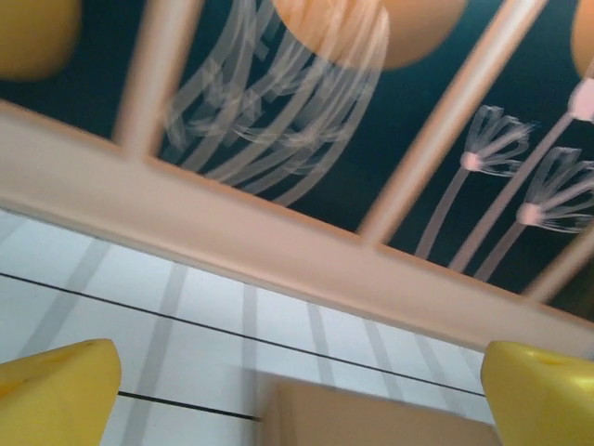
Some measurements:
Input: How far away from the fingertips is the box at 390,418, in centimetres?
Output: Around 33.1 centimetres, I'd say.
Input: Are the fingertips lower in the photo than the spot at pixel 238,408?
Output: No.
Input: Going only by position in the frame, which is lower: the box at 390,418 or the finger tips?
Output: The box at 390,418 is lower in the frame.
